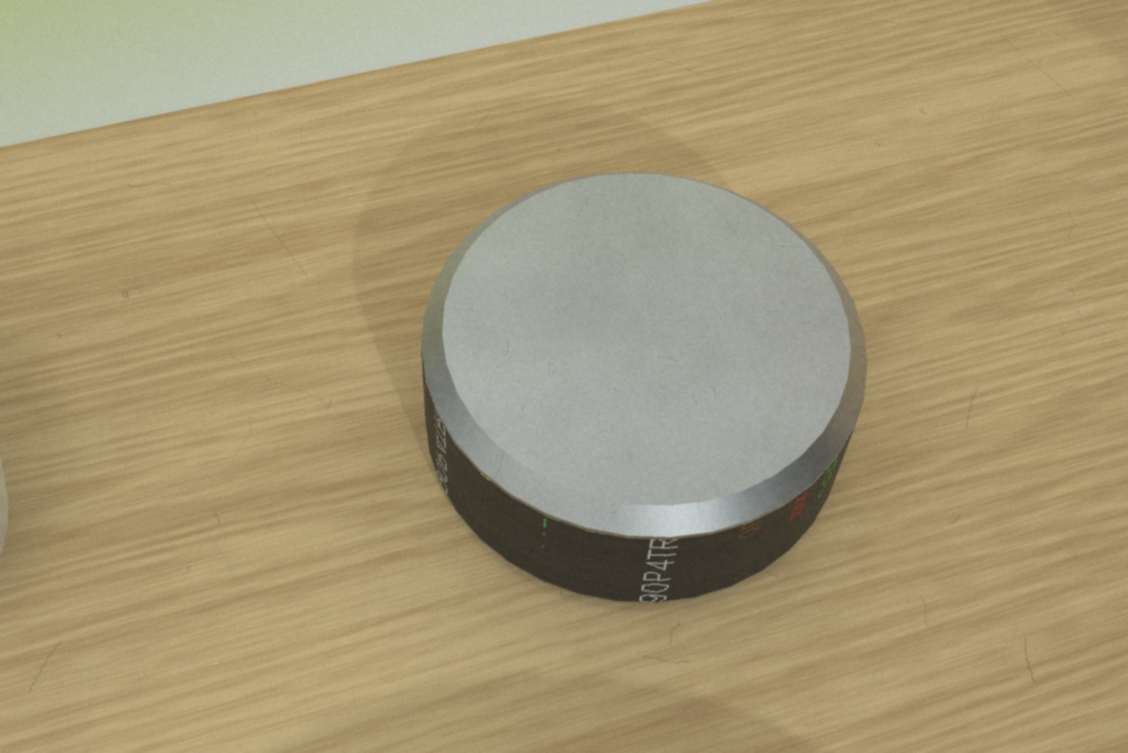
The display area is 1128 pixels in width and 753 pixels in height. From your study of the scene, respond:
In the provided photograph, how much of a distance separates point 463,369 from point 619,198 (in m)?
0.052

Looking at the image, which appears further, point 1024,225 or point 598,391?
point 1024,225

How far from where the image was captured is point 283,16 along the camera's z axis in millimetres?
382

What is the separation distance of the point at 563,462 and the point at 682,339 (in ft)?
0.116

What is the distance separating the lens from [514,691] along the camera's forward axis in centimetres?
28.1

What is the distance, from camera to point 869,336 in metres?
0.331

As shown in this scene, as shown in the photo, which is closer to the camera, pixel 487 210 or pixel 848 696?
pixel 848 696

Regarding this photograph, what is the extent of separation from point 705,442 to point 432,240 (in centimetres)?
9.7

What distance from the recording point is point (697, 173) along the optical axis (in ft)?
1.166

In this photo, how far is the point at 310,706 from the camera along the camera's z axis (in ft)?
0.912

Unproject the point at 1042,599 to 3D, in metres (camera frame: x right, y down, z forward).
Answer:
(0.093, 0.043, 0.297)

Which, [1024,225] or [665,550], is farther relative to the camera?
[1024,225]

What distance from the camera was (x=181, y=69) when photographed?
0.370 meters

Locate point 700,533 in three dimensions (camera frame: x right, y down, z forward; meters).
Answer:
(0.024, 0.028, 0.267)

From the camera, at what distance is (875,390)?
0.323 meters

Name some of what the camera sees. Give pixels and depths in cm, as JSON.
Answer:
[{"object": "can", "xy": [640, 385], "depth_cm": 27.9}]

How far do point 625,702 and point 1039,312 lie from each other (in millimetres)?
132

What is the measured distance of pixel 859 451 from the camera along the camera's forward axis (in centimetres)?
31.4
